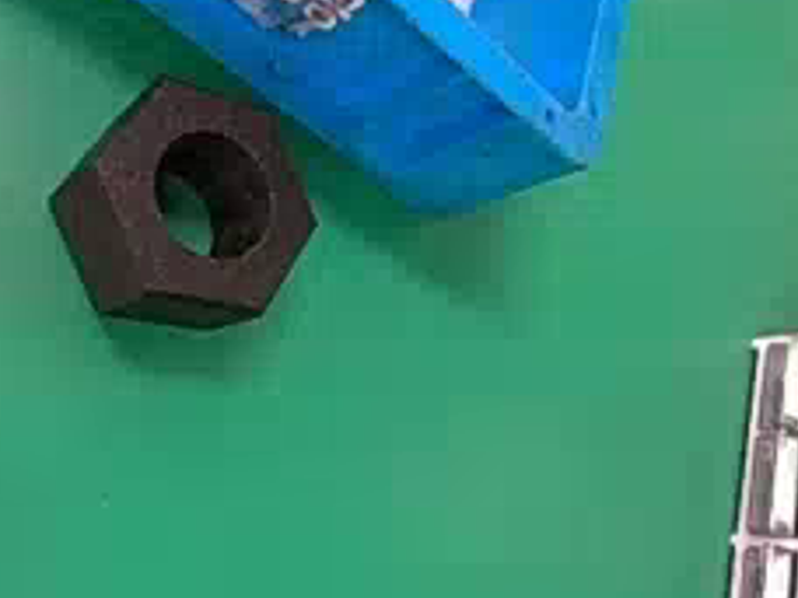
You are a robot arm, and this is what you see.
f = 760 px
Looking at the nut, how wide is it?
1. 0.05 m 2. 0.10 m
2. 0.10 m
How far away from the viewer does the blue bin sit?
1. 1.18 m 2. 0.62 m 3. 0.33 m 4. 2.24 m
3. 0.33 m
